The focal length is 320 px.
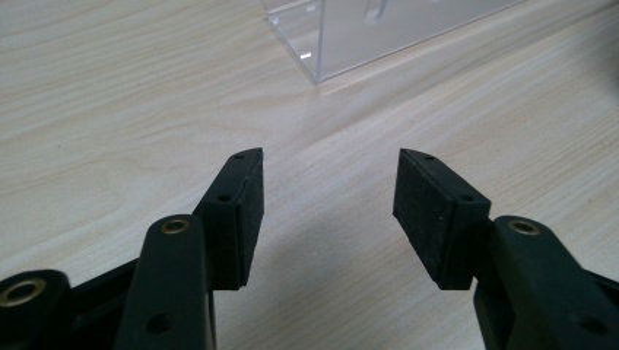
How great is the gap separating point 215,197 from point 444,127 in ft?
0.423

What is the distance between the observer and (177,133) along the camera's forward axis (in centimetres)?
15.4

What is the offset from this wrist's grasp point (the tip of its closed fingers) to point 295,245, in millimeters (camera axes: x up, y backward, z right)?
(-27, -18, -16)

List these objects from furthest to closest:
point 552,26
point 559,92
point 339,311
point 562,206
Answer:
point 552,26 > point 559,92 > point 562,206 > point 339,311

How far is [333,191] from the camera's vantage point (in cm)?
14.1

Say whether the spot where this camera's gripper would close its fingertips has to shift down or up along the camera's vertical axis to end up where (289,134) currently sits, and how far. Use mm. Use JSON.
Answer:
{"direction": "up", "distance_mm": 22}

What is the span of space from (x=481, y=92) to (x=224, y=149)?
0.140m

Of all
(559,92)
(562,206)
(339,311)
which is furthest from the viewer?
(559,92)

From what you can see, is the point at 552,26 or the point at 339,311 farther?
the point at 552,26

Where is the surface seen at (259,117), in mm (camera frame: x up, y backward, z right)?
(29, -160, -25)

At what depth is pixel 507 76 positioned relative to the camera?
0.178m

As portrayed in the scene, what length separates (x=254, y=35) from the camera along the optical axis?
0.620 ft

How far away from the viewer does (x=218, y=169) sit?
144 millimetres

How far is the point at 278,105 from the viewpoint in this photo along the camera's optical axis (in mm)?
164

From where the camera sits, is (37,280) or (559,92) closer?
(37,280)

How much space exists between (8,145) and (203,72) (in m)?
0.097

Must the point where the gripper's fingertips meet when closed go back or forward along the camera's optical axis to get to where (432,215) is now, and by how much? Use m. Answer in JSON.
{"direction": "back", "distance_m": 0.036}

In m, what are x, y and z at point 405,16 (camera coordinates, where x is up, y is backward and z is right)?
(0.085, -0.169, 0.051)

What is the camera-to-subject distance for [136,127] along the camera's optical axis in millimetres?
155

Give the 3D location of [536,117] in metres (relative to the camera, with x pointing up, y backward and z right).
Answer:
(0.030, -0.165, 0.119)

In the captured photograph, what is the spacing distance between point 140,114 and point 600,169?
8.89 inches

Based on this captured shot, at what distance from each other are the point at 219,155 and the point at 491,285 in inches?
4.67

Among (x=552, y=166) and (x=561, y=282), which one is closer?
(x=561, y=282)

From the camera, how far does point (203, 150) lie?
0.489 ft

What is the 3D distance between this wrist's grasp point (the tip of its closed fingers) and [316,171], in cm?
3.5

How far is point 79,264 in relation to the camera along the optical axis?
0.123 m

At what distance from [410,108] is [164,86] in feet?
0.430
